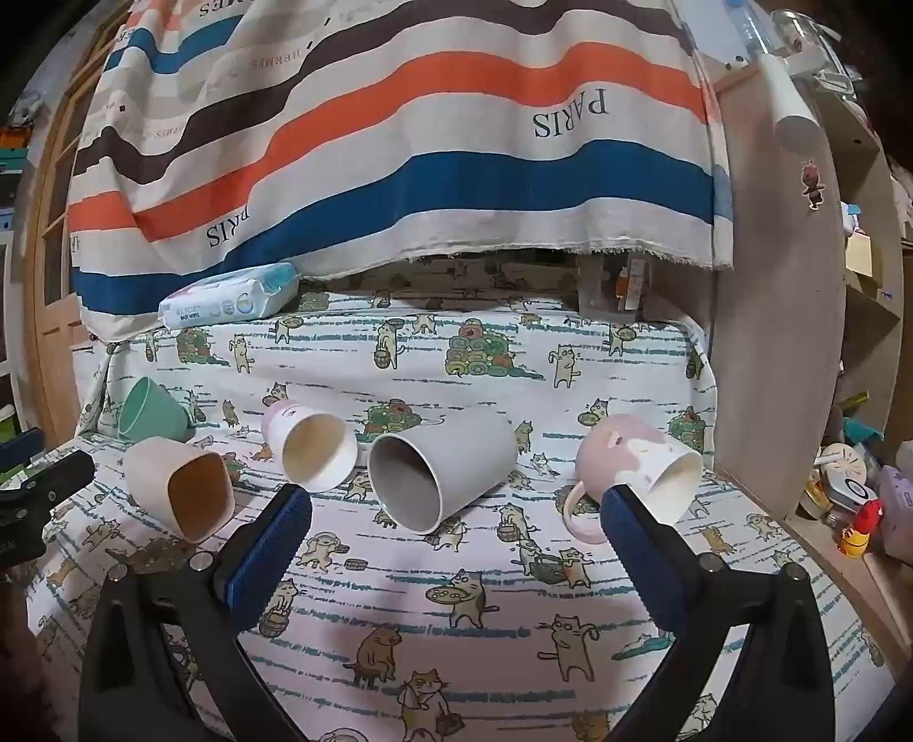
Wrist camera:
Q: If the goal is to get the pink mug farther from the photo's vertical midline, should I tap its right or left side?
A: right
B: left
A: B
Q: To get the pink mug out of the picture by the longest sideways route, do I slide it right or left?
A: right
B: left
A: B
